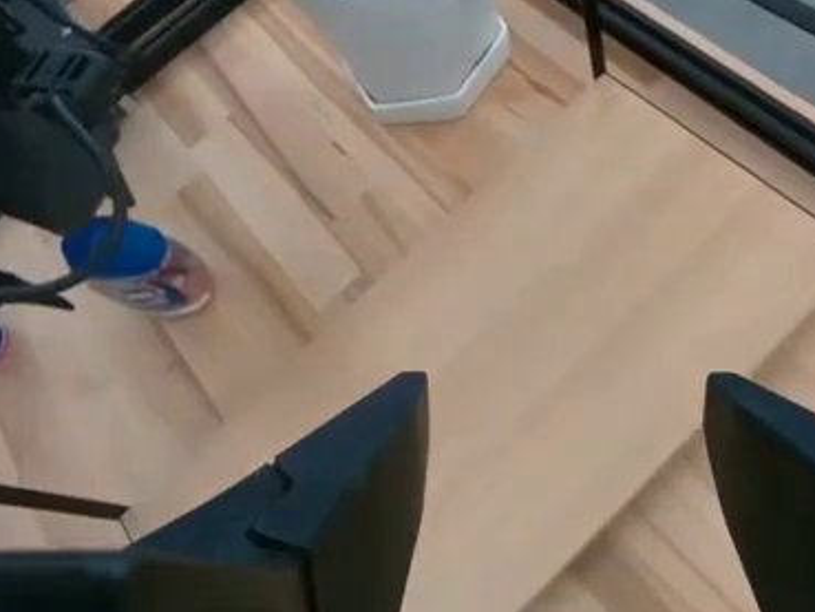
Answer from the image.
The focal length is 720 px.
Input: Range to the blue-lidded bottle at pixel (155, 279)? Report lengths in millimetres. A rough figure will do.
Output: 469 mm
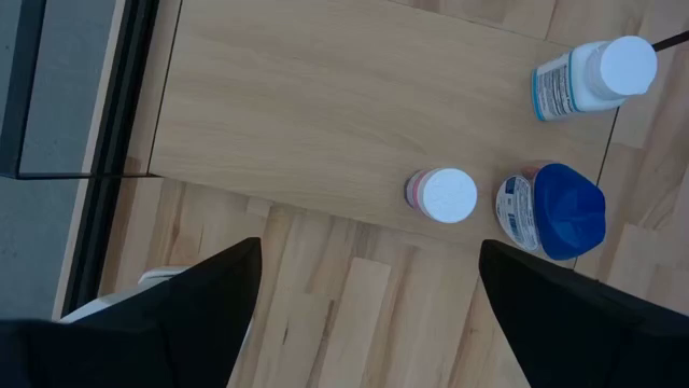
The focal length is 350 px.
Input: Range to the white bottle at pixel (587, 81)? Report lengths in millimetres. A rough figure will do.
Output: 244 mm
